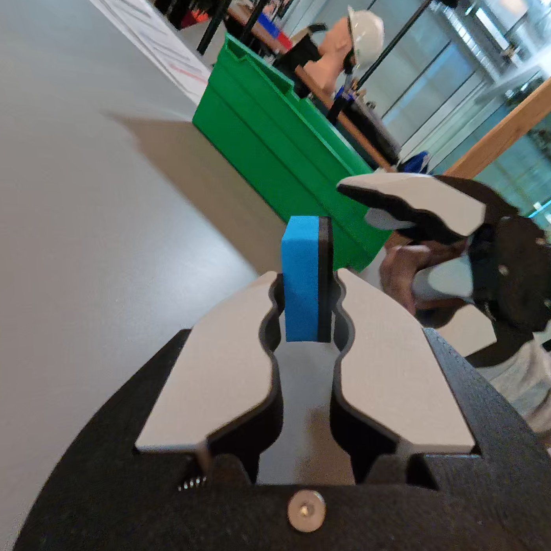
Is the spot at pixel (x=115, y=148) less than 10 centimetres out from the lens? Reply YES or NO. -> NO
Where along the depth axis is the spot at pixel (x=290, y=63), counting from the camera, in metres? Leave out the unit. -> 3.179
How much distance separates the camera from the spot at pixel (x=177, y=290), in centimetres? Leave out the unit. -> 21.4
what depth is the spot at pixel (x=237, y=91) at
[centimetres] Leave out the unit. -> 38.0
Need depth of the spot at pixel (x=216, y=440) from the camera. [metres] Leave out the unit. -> 0.064
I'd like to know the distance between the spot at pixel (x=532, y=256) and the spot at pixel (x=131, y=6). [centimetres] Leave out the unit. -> 69.6
